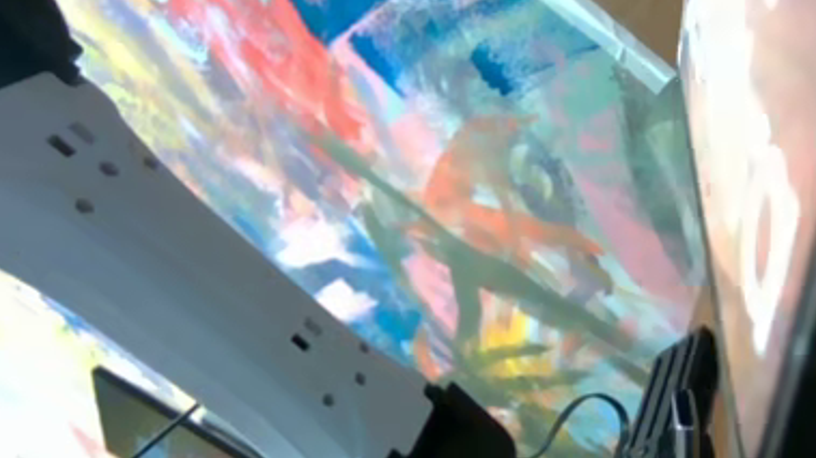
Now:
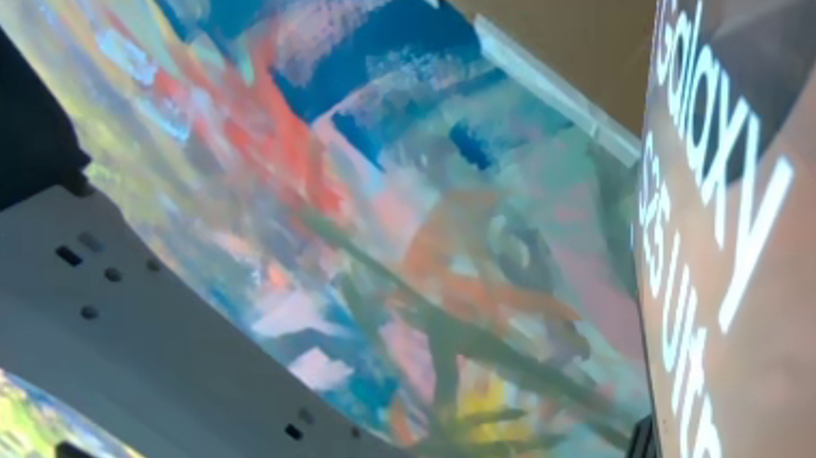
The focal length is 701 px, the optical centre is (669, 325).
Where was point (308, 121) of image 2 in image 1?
[326, 42]
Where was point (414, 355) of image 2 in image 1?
[437, 288]
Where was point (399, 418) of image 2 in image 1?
[423, 350]
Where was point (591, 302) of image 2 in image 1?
[614, 235]
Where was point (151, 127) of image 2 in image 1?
[169, 49]
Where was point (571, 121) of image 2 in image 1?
[596, 43]
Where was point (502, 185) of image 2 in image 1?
[525, 112]
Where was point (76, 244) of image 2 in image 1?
[68, 134]
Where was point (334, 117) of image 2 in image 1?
[352, 38]
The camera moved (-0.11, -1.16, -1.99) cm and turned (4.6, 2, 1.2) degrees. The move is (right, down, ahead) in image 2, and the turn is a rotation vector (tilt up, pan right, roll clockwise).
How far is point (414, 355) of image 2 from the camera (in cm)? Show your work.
Match in image 1: (437, 288)
Lens distortion: small
Without the rotation = (437, 288) rotated by (-4.6, -2, -1.2) degrees = (410, 349)
Parallax in y = 349 − 355 = -6 px, too small to triangulate
Depth by eye ≈ 120.5 cm
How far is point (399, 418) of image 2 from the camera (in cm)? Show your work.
Match in image 1: (423, 350)
Lens distortion: small
Without the rotation = (423, 350) rotated by (-4.6, -2, -1.2) degrees = (395, 413)
Parallax in y = 413 − 418 = -5 px, too small to triangulate
Depth by eye ≈ 134.2 cm
